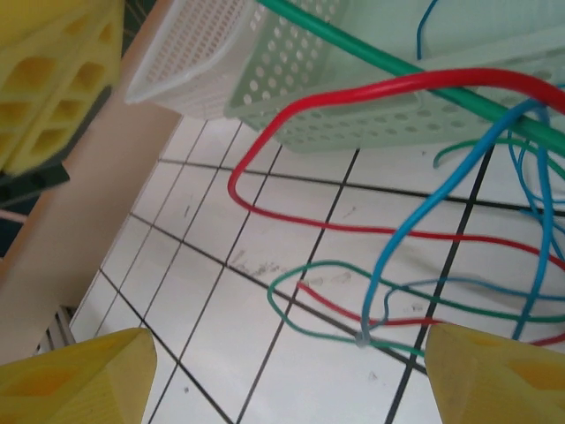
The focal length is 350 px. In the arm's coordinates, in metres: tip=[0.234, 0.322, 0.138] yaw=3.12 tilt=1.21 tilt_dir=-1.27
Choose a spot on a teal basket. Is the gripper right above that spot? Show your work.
Teal basket: pixel (293, 65)
Spot straight below the gripper: (456, 398)
Offset right in the picture ≈ -0.051 m
Offset up in the picture ≈ 0.289 m
Picture right, in the arm's axes = (cos(yaw), sin(yaw)) = (cos(3.12), sin(3.12)) = (-1.000, 0.022)
Picture up, in the arm's axes = (-sin(yaw), cos(yaw)) = (-0.022, -1.000)
Move = offset right × picture right + offset up × picture up = -0.051 × (-1.000, 0.022) + 0.289 × (-0.022, -1.000) = (0.045, -0.290) m
Target = tip + move = (0.234, 0.322) + (0.045, -0.290) = (0.279, 0.032) m
Length of the move = √(0.045² + (-0.290)²) = 0.293 m
Lined up (within 0.02 m)? 0.293 ≥ 0.02, so no
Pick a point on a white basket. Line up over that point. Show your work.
White basket: pixel (187, 74)
Spot straight below the gripper: (456, 398)
Offset right in the picture ≈ -0.125 m
Offset up in the picture ≈ 0.272 m
Picture right, in the arm's axes = (cos(yaw), sin(yaw)) = (cos(3.12), sin(3.12)) = (-1.000, 0.022)
Picture up, in the arm's axes = (-sin(yaw), cos(yaw)) = (-0.022, -1.000)
Move = offset right × picture right + offset up × picture up = -0.125 × (-1.000, 0.022) + 0.272 × (-0.022, -1.000) = (0.119, -0.275) m
Target = tip + move = (0.234, 0.322) + (0.119, -0.275) = (0.353, 0.047) m
Length of the move = √(0.119² + (-0.275)²) = 0.300 m
Already lined up (within 0.02 m)? 0.300 ≥ 0.02, so no
